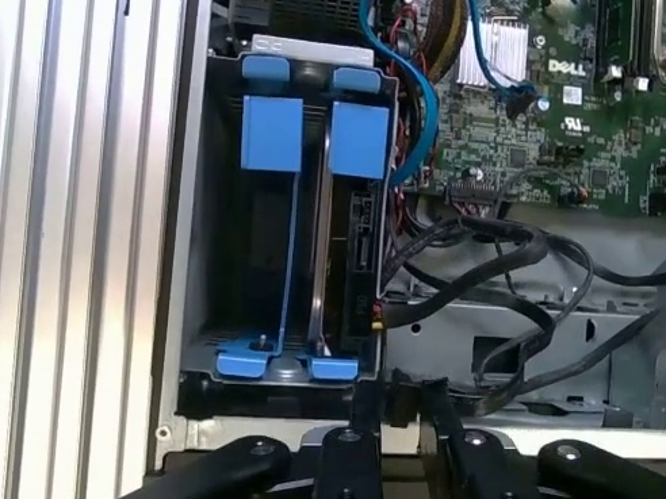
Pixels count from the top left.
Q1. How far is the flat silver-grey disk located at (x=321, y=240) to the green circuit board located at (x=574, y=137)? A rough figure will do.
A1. It's about 229 mm.

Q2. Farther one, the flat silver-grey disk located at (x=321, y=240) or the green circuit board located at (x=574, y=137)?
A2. My answer is the green circuit board.

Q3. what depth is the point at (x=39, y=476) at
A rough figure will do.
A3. Close to 323 mm.

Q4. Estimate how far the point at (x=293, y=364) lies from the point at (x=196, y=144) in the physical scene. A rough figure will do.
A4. I'd say 87 mm.

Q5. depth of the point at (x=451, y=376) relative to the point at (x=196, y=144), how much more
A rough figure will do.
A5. Looks like 78 mm.

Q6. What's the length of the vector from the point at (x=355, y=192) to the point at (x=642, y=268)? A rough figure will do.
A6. 263 mm or so.

